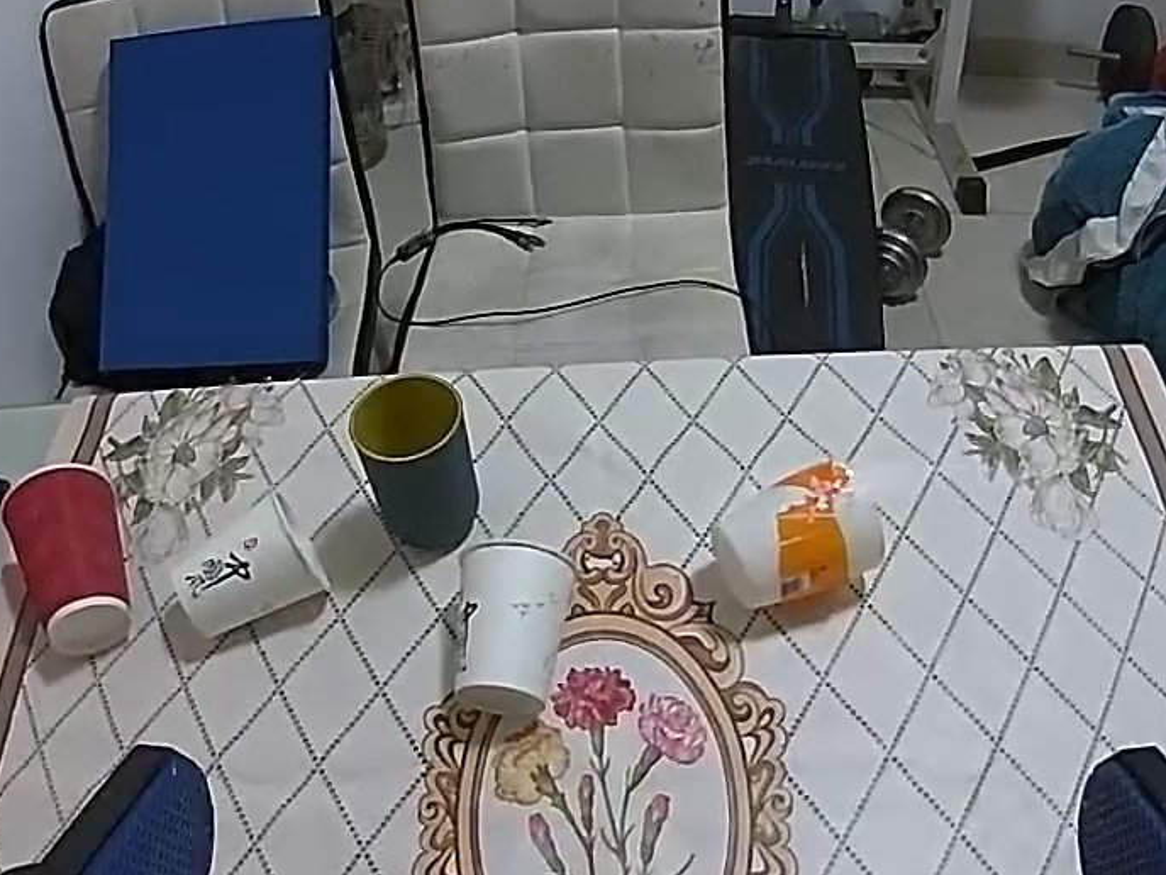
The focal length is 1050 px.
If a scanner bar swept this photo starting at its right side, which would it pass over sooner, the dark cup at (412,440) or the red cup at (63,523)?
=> The dark cup
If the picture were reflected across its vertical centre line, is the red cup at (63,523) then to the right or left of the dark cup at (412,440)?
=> Right
